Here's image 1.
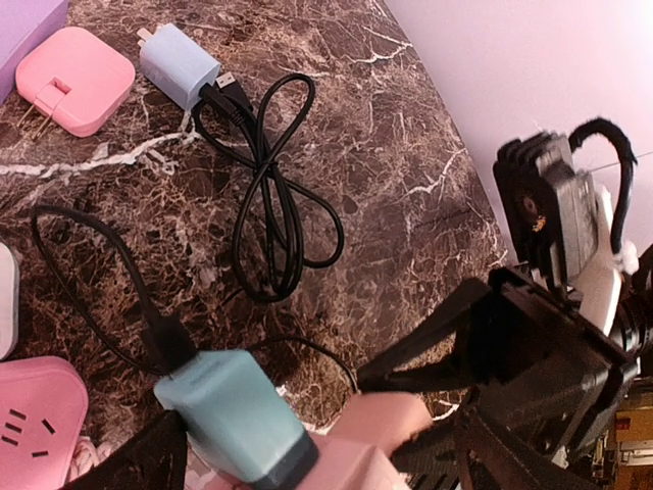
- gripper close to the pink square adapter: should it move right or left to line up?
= left
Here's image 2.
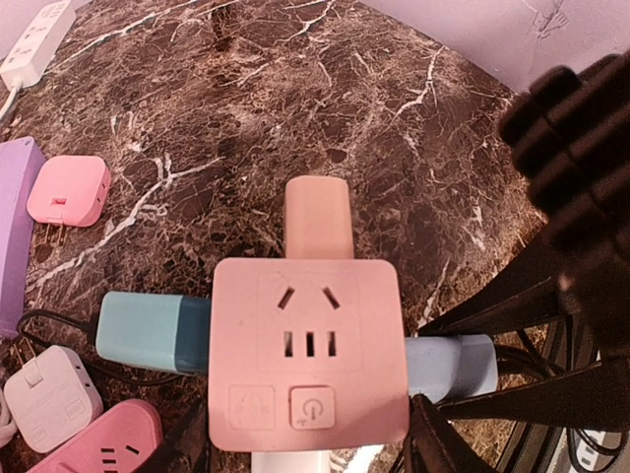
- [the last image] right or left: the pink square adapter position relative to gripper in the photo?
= left
